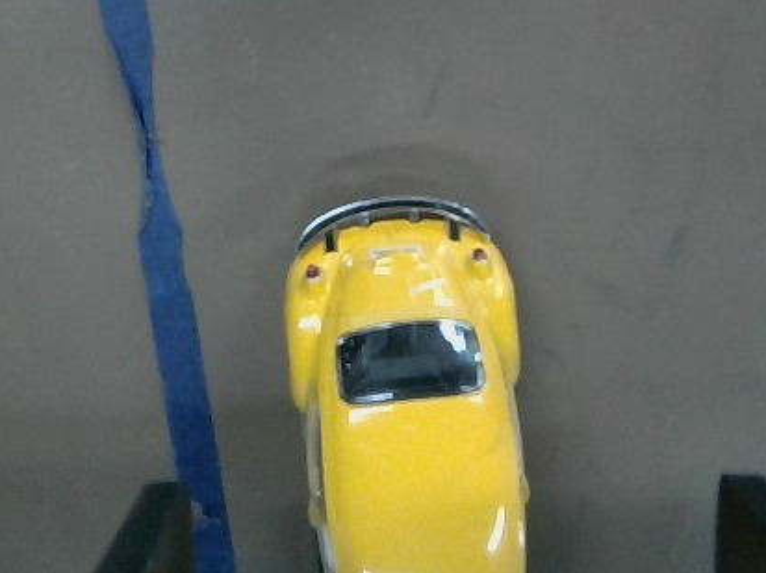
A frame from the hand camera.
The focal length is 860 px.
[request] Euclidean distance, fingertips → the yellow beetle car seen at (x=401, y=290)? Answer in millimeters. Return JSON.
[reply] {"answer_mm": 41}
